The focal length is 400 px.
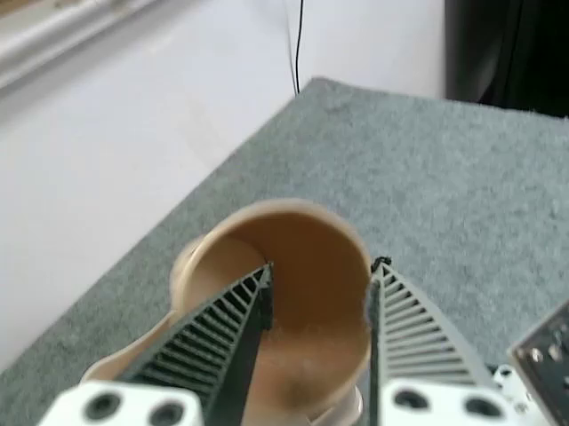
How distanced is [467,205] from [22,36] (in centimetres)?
45.3

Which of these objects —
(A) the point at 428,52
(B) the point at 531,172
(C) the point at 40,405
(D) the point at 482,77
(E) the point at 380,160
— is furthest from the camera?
(D) the point at 482,77

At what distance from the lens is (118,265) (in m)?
0.498

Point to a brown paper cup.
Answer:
(302, 266)

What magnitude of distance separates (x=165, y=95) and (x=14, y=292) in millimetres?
269

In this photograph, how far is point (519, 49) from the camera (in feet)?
3.345

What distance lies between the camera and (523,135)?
0.496m

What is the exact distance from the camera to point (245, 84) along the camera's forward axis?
0.577m

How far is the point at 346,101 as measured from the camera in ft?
2.051

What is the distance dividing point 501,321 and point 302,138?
1.157 feet

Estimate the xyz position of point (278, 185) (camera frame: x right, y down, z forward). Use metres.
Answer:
(-0.006, -0.036, 0.532)

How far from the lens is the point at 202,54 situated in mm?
503

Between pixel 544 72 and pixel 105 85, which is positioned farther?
pixel 544 72

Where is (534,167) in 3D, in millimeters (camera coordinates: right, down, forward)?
(285, -51, 457)

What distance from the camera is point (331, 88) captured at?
658 mm

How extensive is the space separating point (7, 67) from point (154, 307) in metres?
0.265

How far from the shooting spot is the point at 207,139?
1.827 ft

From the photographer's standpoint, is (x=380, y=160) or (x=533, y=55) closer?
(x=380, y=160)
